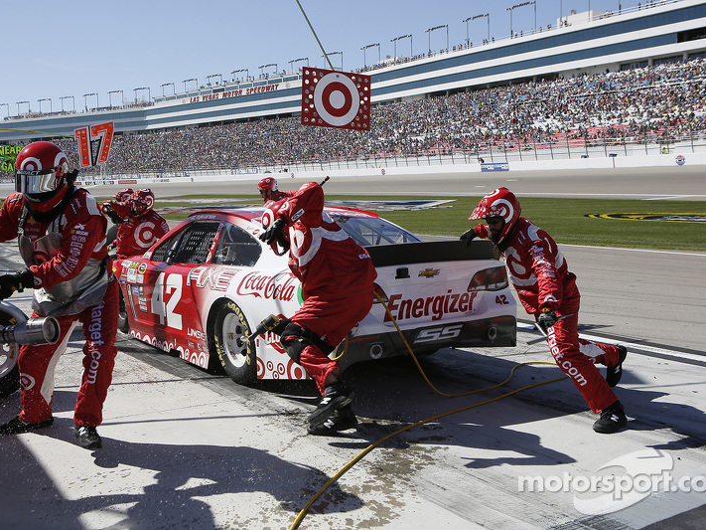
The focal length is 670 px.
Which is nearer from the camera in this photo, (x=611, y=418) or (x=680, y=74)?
(x=611, y=418)

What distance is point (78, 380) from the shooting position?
18.1ft

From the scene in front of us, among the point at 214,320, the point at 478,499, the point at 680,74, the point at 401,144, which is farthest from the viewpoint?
the point at 401,144

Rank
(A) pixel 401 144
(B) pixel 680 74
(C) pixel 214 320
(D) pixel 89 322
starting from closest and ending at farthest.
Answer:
(D) pixel 89 322, (C) pixel 214 320, (B) pixel 680 74, (A) pixel 401 144

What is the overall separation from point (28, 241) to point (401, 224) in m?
16.4

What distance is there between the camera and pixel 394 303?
184 inches

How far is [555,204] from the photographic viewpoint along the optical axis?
24213 mm

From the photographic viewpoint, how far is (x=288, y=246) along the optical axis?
179 inches

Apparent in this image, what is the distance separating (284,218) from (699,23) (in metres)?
58.6

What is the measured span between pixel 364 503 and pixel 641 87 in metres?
48.6

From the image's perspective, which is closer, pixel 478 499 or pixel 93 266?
pixel 478 499

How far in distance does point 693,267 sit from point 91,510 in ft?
32.1

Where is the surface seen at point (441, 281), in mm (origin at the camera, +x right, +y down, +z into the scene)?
(644, 123, 4890)

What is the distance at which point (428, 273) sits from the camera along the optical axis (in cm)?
482

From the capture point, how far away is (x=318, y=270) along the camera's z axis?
429cm

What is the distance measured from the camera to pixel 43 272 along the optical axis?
12.8 ft

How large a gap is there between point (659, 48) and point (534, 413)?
5916 cm

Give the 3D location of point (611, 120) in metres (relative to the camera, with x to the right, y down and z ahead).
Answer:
(16.85, -9.40, 43.77)

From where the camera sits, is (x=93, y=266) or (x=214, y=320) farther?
(x=214, y=320)

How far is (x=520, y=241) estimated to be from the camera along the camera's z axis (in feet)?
14.8

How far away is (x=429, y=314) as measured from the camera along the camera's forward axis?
15.8 ft

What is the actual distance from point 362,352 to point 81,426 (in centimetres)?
178

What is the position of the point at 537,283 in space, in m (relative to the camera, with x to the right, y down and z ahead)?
(1.25, 0.13, 4.54)
